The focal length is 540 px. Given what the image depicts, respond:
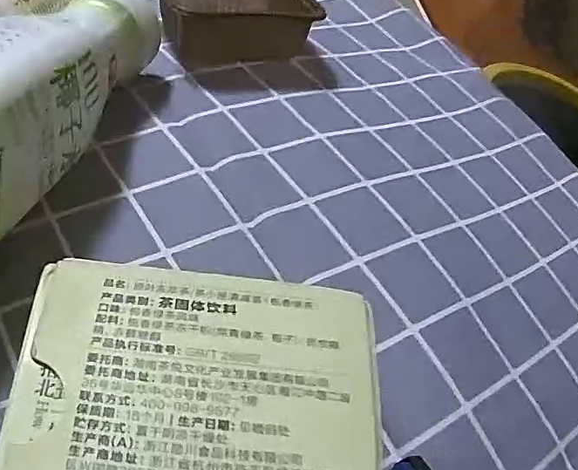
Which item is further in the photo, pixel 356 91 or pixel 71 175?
pixel 356 91

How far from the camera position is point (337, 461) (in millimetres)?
93

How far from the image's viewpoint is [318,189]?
0.185 meters

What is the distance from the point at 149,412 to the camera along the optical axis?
90 millimetres

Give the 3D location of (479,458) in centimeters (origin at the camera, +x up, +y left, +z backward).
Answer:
(-5.7, -5.5, -13.1)

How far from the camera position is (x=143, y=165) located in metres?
0.177

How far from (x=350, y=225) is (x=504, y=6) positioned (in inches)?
40.39

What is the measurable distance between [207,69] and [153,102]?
34 mm

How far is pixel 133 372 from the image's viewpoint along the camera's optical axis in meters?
0.095

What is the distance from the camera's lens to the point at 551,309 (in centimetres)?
17.8

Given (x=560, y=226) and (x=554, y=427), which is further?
(x=560, y=226)

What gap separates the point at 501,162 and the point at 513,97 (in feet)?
0.804

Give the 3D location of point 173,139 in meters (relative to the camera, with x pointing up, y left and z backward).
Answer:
(0.035, 0.040, -0.189)

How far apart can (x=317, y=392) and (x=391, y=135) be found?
0.470ft

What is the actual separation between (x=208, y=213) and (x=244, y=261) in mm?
21

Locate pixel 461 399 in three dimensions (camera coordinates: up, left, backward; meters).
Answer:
(-0.044, -0.051, -0.142)

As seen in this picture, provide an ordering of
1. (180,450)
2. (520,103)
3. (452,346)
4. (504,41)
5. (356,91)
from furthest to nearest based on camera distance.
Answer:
(504,41), (520,103), (356,91), (452,346), (180,450)

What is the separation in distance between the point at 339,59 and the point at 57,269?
0.626 ft

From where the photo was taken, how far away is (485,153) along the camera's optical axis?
23.1cm

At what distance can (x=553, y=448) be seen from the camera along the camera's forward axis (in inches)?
5.49

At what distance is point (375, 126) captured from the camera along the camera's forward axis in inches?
8.68

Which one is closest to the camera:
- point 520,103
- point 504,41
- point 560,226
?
point 560,226

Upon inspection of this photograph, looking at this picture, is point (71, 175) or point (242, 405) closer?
point (242, 405)
